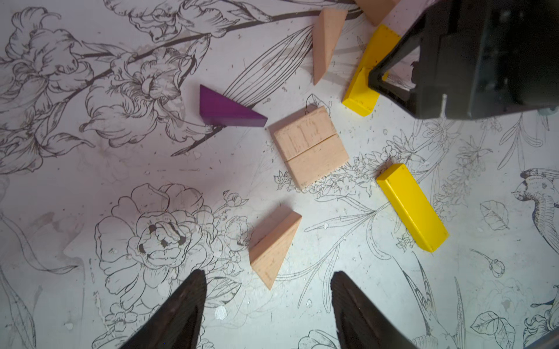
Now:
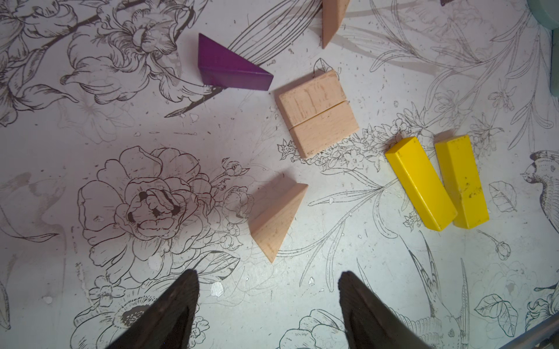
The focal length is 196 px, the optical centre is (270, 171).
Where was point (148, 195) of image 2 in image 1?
[157, 227]
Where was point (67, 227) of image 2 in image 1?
[85, 260]
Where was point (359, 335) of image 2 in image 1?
on the gripper
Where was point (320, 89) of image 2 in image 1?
[311, 125]
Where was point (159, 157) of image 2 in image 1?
[166, 192]
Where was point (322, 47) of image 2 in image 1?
[314, 84]
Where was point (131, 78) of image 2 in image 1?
[140, 122]
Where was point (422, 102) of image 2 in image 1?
[411, 129]
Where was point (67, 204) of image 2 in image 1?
[86, 239]
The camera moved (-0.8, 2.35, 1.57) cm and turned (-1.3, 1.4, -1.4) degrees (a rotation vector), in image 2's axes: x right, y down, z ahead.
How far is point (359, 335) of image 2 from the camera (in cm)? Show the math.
Same point in image 1: it moves with the camera, so can't triangulate
Depth by eye ≈ 8.0 cm
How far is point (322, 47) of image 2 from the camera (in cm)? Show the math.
Same point in image 1: (314, 84)
Lens distortion: small, but non-square pixels can throw off triangulation
Depth by eye ≈ 19.7 cm
